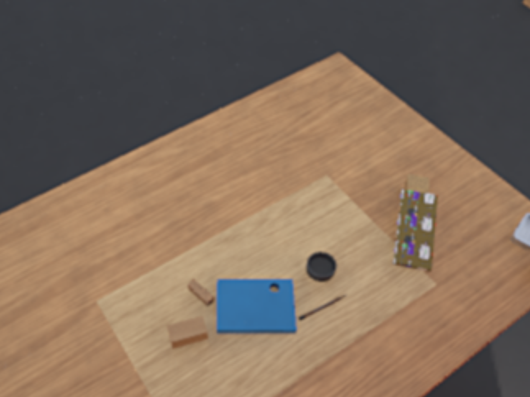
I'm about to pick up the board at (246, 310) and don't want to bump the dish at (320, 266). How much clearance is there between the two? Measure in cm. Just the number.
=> 4
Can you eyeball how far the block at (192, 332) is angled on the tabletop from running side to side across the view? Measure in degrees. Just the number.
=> 19
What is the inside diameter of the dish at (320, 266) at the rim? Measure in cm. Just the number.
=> 5
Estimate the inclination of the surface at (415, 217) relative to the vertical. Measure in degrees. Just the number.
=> 79
